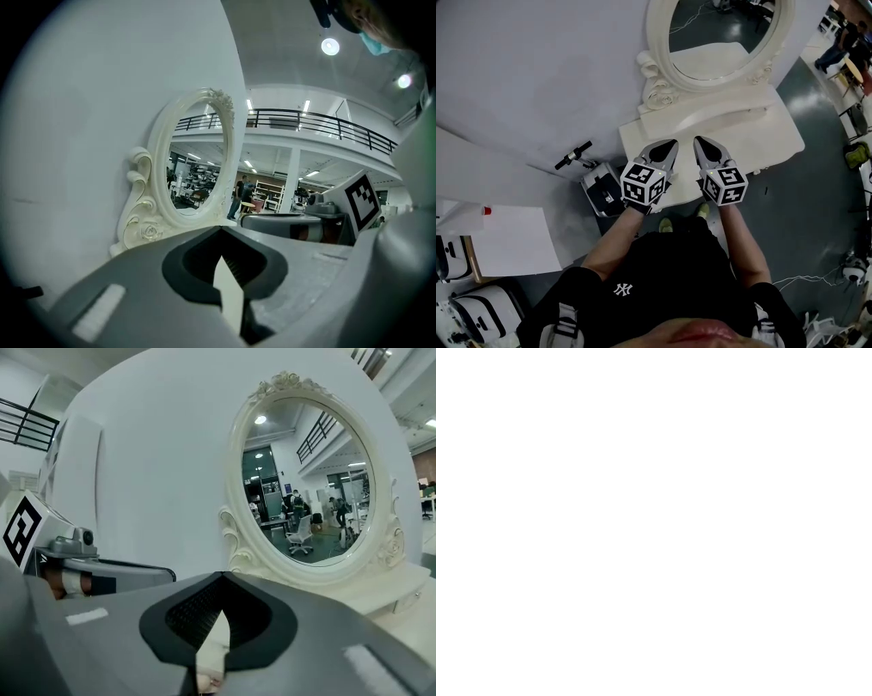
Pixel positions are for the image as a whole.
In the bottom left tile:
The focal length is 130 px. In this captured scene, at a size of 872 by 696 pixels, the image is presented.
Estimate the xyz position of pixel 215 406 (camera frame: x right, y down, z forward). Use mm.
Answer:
(-15, -410, 363)

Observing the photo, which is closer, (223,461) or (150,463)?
(223,461)

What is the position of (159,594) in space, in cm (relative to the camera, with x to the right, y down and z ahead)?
(-3.6, 4.5, 7.2)

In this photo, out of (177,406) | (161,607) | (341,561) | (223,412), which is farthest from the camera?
(177,406)

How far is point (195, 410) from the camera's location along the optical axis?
0.386m

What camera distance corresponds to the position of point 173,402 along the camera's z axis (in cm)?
41.1

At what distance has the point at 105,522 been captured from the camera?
57.5cm

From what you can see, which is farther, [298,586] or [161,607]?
[298,586]

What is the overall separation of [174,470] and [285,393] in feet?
1.532

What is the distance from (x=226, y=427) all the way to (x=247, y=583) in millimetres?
445

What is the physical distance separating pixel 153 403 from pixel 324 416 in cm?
73.7

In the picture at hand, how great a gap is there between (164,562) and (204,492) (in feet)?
1.006

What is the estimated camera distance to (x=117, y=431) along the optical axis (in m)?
0.523

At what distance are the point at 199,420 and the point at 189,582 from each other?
0.504 meters

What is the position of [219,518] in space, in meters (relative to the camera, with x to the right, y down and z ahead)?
(0.005, -0.010, 0.371)

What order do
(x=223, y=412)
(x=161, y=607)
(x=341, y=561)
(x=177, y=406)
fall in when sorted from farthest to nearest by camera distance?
(x=177, y=406) > (x=223, y=412) > (x=341, y=561) > (x=161, y=607)

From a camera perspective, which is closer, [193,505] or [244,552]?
[244,552]

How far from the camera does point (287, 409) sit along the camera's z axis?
31.5 centimetres

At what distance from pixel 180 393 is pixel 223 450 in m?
0.380

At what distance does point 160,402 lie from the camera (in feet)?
1.409

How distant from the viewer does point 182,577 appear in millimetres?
465

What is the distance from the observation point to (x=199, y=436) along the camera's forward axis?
1.286 ft

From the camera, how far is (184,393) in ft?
1.289
